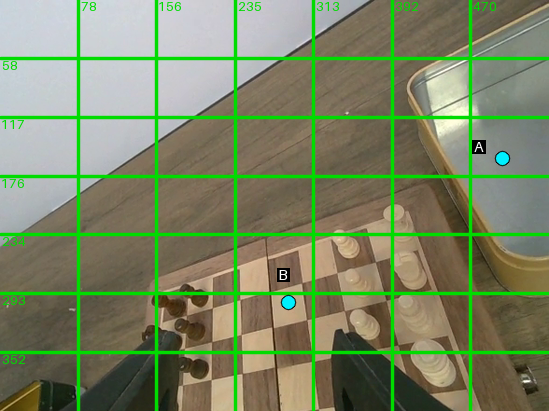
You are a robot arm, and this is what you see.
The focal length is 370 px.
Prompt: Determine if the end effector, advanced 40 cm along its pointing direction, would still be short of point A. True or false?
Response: false

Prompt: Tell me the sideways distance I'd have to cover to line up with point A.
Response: 19.5 cm right

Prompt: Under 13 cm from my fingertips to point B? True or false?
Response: false

